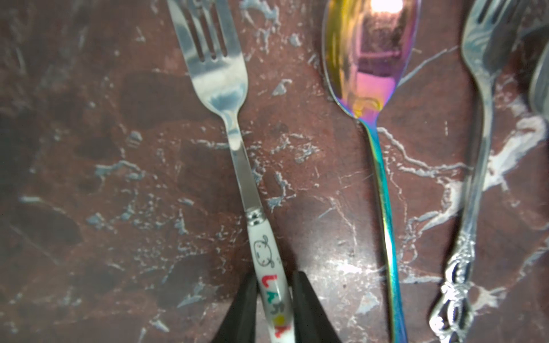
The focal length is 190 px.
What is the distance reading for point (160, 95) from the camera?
0.083 m

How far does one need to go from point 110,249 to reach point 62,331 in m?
0.046

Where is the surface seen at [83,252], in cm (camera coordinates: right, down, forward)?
(-8.8, 3.5, 8.8)

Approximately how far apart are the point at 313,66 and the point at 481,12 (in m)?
0.080

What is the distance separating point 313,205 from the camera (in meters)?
0.095

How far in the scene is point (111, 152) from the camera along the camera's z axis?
0.084 m

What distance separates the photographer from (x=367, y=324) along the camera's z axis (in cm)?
10.7

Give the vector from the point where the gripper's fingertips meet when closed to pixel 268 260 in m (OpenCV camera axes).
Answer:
(-0.002, -0.014, -0.011)

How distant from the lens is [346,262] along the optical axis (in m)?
0.101

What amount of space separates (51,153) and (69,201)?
2.0 centimetres

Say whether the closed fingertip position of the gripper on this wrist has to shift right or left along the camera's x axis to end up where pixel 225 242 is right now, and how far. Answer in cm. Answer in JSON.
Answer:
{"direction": "left", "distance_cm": 2.4}

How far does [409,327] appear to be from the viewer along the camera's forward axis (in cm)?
11.0

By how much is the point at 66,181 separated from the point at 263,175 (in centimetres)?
8.6

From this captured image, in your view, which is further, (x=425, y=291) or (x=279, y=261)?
(x=425, y=291)

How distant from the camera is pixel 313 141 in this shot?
0.091 metres

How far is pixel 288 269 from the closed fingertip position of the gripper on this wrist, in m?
0.009

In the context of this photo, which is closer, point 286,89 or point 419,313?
point 286,89

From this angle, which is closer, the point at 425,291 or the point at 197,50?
the point at 197,50

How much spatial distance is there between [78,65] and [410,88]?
0.477 ft

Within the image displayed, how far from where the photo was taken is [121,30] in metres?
0.078

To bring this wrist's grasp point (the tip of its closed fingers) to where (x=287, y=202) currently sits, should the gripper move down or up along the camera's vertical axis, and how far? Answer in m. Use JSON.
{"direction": "up", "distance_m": 0.036}

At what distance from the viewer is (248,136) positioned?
0.088 m

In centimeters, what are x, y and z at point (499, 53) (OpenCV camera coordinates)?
(10.6, -5.2, 9.0)

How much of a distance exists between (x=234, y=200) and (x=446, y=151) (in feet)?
0.356

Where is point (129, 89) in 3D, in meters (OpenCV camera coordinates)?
(-0.061, -0.032, 0.081)
